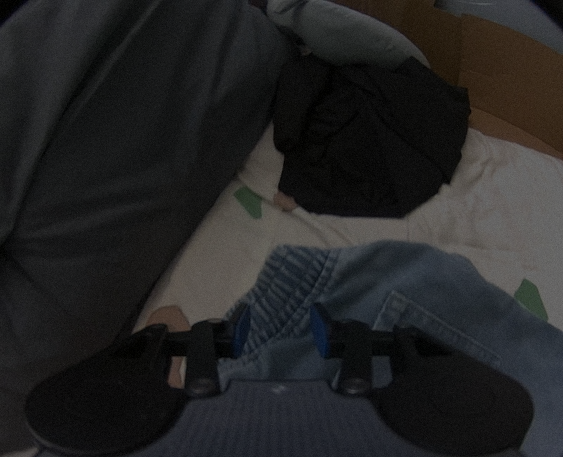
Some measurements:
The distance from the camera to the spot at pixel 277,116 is 30 centimetres.
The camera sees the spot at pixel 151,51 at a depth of 18 centimetres.
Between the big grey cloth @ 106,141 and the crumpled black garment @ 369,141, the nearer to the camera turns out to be the big grey cloth.
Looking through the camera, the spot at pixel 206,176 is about 29 centimetres away.
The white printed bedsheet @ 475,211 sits 24 centimetres from the camera.
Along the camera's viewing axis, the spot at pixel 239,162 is 32 centimetres out.
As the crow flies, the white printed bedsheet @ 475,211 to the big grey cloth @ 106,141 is 40 centimetres.
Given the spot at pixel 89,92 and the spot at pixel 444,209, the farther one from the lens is the spot at pixel 444,209.
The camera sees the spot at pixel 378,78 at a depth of 25 centimetres.
